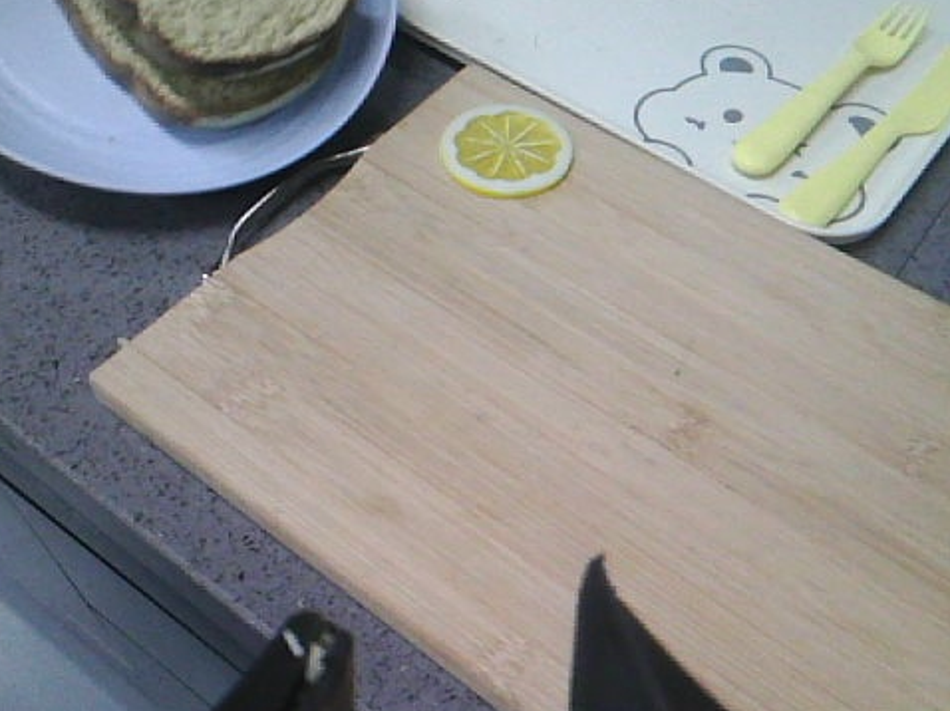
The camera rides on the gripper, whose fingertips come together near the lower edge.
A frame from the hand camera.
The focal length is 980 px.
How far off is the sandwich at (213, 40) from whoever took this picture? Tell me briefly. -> The depth at the sandwich at (213, 40) is 414 millimetres.
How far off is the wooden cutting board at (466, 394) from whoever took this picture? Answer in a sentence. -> The depth at the wooden cutting board at (466, 394) is 363 millimetres.
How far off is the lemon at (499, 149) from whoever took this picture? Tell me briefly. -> The depth at the lemon at (499, 149) is 432 millimetres.
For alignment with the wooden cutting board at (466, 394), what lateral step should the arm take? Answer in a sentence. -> The sideways correction needed to align the end effector with the wooden cutting board at (466, 394) is 5 millimetres right.
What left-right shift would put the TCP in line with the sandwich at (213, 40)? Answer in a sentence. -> The TCP must translate sideways to align with the sandwich at (213, 40), by 100 millimetres left.
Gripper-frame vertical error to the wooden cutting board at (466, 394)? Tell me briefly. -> You'd move 51 millimetres down.
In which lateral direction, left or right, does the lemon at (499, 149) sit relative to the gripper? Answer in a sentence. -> Relative to the end effector, the lemon at (499, 149) falls on the right.
